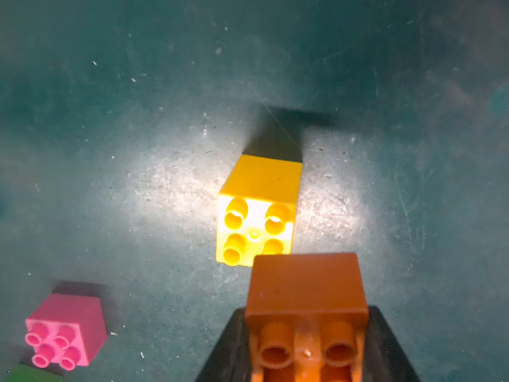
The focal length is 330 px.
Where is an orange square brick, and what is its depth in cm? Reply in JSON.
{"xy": [305, 306], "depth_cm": 8.2}
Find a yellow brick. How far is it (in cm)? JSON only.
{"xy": [257, 201], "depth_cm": 13.1}
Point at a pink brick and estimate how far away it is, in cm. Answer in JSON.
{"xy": [66, 330], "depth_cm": 18.9}
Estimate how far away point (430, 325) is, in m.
0.20
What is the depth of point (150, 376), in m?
0.23
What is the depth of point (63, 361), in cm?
19.3
